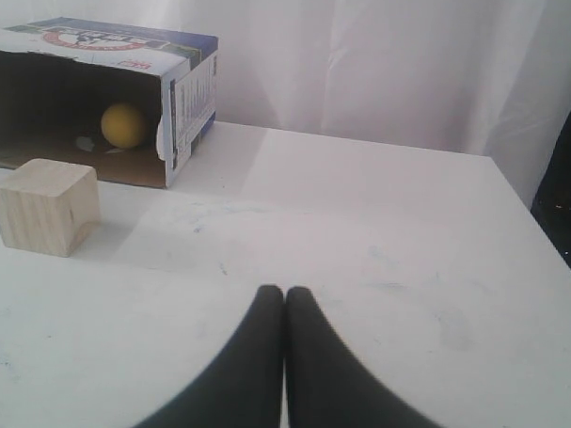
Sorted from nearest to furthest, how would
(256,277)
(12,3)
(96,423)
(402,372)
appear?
(96,423), (402,372), (256,277), (12,3)

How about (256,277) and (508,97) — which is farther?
(508,97)

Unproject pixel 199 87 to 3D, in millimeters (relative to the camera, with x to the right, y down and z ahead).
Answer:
(-105, -155, 561)

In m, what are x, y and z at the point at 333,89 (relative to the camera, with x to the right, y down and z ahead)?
(0.077, -0.200, 0.741)

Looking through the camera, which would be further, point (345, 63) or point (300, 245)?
point (345, 63)

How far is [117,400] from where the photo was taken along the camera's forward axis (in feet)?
1.007

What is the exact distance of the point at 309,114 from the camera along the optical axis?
30.28 inches

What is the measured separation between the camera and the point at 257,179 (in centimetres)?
58.4

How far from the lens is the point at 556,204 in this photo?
31.90 inches

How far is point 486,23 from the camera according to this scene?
666mm

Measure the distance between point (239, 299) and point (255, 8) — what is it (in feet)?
1.545

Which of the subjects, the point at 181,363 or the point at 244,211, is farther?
the point at 244,211

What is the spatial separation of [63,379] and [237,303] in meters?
0.137

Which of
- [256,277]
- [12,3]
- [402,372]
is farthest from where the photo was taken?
[12,3]

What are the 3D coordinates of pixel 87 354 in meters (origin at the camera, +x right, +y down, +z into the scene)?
(-0.140, 0.099, 0.334)

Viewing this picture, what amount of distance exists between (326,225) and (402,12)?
360mm

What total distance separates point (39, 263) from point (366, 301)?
28.4 centimetres

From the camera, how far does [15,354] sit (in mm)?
326

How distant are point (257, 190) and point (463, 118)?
1.308ft

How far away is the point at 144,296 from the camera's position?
1.265ft

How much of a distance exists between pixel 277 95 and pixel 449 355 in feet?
1.663

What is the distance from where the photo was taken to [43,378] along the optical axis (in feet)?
1.028

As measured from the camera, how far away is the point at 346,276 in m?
0.438
